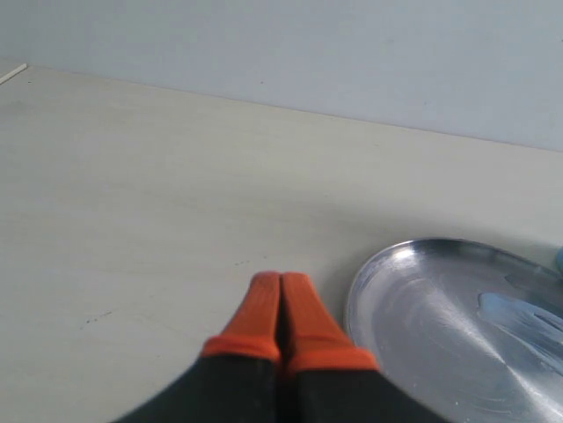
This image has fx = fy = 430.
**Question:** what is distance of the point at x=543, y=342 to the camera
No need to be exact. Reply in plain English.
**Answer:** 35 cm or so.

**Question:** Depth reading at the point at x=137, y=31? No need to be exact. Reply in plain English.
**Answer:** Roughly 60 cm from the viewpoint.

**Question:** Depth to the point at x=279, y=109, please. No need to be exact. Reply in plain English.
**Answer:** It's 66 cm away.

